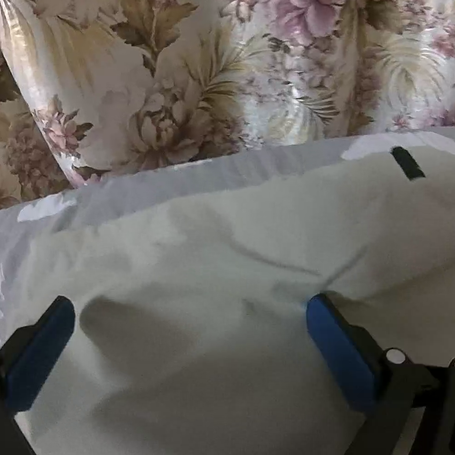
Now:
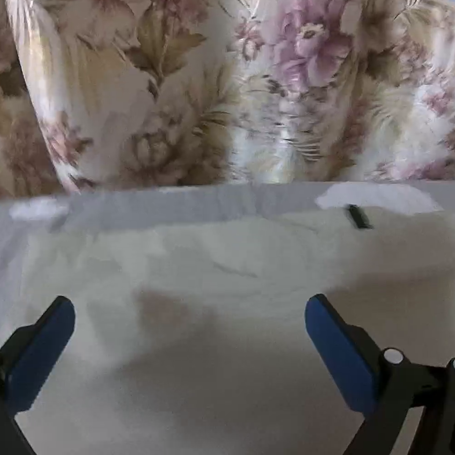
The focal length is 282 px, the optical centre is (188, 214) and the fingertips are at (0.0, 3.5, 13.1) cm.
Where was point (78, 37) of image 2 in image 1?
[59, 18]
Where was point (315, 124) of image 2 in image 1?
[325, 78]
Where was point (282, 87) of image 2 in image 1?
[285, 43]
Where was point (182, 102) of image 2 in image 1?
[182, 75]
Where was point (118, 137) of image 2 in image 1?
[119, 117]
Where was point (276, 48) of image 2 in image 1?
[271, 3]
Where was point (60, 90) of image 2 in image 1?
[49, 75]
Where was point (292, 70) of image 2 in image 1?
[291, 23]
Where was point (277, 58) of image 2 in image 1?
[273, 14]
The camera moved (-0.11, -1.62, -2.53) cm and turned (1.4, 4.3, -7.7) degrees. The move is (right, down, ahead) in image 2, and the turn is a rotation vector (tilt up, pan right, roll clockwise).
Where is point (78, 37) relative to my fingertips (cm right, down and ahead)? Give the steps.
Match in image 1: (59, 18)
Lens distortion: too large to triangulate
Depth by eye ~ 18.3 cm
Right of the camera ~ -9.0 cm
Down from the camera ~ -14.3 cm
Offset = (right, down, depth) - fingertips = (-9.0, -14.3, 18.3) - (0.0, 3.5, 13.1) = (-9.0, -17.8, 5.2) cm
Between the fingers? no
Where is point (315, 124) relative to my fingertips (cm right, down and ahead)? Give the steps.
Match in image 1: (325, 78)
Lens distortion: too large to triangulate
Depth by eye ~ 28.8 cm
Right of the camera ~ 14.4 cm
Down from the camera ~ -10.3 cm
Offset = (right, down, depth) - fingertips = (14.4, -10.3, 28.8) - (0.0, 3.5, 13.1) = (14.4, -13.8, 15.7) cm
Between the fingers? no
